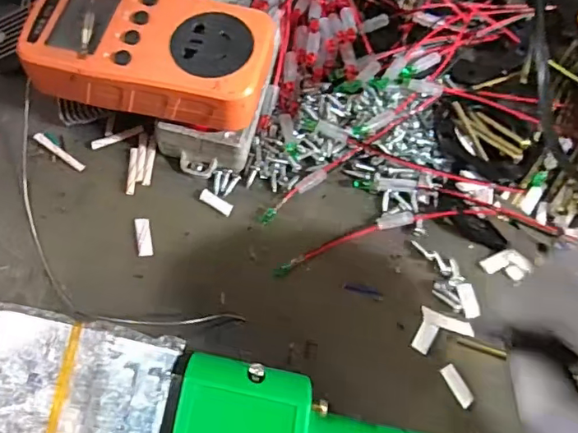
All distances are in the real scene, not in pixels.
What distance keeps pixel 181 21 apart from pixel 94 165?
9.9 centimetres

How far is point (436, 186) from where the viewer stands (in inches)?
12.42

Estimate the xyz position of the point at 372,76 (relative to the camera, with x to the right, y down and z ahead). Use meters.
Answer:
(0.046, -0.081, 0.310)

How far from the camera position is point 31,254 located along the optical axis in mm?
259

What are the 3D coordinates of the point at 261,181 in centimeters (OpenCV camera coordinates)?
(-1.8, -2.0, 29.9)

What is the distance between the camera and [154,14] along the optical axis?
0.834 feet

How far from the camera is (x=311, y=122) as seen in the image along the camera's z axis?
31.4 centimetres

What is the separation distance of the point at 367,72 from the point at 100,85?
154 millimetres

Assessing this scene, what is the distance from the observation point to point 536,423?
0.22 metres

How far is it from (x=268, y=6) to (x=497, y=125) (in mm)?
149

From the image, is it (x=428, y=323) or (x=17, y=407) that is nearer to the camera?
(x=17, y=407)

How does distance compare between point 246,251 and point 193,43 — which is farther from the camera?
point 246,251

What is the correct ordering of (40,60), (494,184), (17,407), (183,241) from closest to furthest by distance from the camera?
(17,407) < (40,60) < (183,241) < (494,184)

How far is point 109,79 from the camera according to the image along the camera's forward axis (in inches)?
9.44

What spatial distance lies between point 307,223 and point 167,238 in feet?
0.26

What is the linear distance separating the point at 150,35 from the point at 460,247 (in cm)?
20.1

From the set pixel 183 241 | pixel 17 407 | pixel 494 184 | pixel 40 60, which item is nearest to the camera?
pixel 17 407

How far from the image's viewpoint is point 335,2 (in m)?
0.31

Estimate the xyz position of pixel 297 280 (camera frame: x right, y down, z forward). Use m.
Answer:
(0.003, 0.034, 0.282)

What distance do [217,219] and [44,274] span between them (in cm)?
10.0

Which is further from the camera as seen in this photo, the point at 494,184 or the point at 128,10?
the point at 494,184

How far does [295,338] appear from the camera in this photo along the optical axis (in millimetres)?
269

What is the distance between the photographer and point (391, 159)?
315 millimetres
